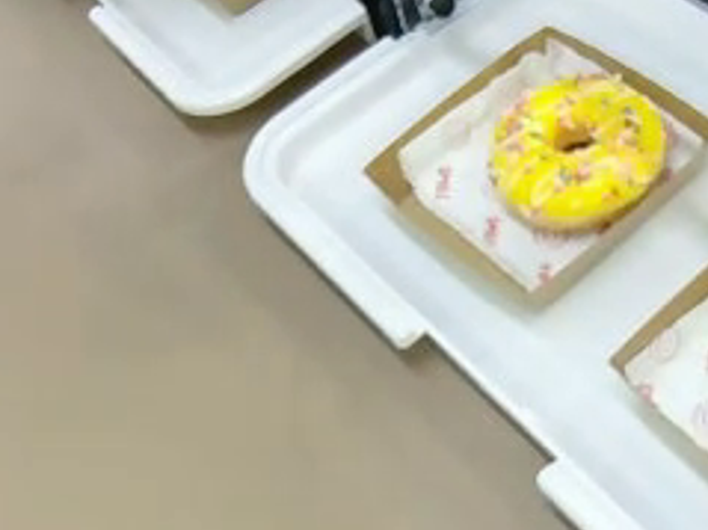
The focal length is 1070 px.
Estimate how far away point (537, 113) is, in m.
0.556
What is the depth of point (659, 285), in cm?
52.7
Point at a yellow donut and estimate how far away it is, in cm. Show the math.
Location: (582, 143)
Edges: (493, 153), (665, 153)
Size in pixels = 665 − 493 = 172 px
Actual size ≈ 9.0 cm
Distance = focal length × actual size ÷ size in pixels = 1070 × 9.0 ÷ 172 = 56.0 cm
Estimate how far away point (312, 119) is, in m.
0.600
